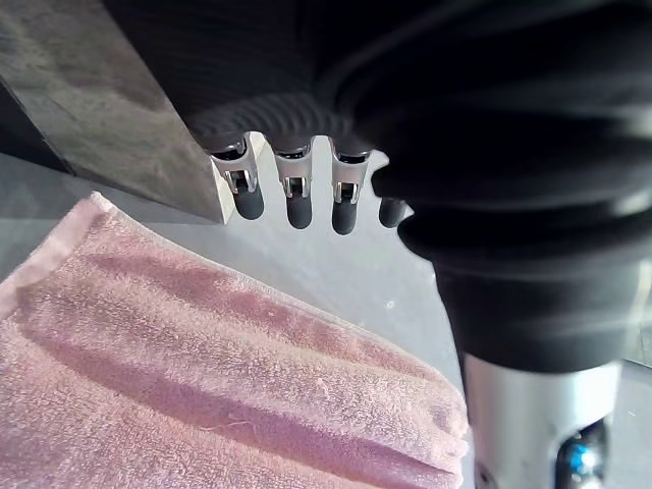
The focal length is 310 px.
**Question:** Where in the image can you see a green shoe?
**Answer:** I'd need a view that shows the green shoe, and this one doesn't.

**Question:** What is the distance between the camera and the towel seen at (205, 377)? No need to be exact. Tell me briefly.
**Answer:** The towel seen at (205, 377) lies at roughly 8 in from the camera.

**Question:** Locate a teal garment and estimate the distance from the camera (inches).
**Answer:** I don't see a teal garment.

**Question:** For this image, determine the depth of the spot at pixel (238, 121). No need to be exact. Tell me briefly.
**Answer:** The distance between the lens and the spot at pixel (238, 121) is 3 in.

